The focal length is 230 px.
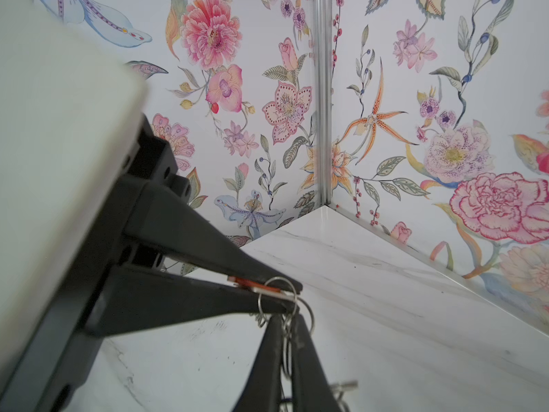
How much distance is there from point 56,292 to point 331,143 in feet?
2.381

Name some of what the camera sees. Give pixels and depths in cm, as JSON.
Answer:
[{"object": "orange-red fob", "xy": [245, 282], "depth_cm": 10.1}, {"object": "back corner post", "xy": [321, 106], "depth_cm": 67.5}]

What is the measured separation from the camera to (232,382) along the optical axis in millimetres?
380

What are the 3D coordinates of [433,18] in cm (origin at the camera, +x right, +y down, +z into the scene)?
(29.7, -32.6, 39.9)

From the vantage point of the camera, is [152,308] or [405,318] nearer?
[152,308]

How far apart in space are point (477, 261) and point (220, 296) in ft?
1.951

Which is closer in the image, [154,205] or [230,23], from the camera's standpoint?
[154,205]

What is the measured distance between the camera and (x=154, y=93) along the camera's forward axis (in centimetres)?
47.0

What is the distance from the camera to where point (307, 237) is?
65.0 centimetres

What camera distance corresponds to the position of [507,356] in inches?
14.05

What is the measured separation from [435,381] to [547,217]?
0.312 m

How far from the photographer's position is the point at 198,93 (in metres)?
0.510

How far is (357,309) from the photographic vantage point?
45.4cm

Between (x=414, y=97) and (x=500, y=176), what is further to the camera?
(x=414, y=97)

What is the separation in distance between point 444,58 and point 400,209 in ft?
1.073

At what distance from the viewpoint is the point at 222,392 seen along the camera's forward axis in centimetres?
37.1

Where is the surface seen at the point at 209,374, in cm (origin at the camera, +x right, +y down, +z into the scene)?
(-10.5, 25.7, 39.4)

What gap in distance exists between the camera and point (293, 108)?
644 millimetres
